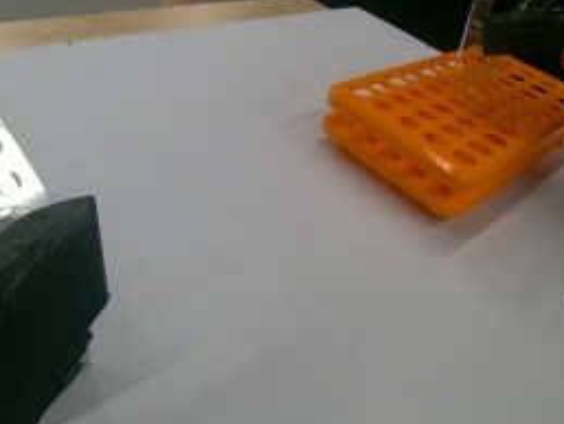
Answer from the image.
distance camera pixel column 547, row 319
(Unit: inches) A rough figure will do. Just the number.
11
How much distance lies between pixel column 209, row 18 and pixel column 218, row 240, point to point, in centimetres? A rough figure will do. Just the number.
39
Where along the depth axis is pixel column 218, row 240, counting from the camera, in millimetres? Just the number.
275
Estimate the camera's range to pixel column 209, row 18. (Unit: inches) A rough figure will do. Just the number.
23
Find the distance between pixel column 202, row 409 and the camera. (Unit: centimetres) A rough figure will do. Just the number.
20
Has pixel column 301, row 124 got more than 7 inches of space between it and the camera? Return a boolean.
True
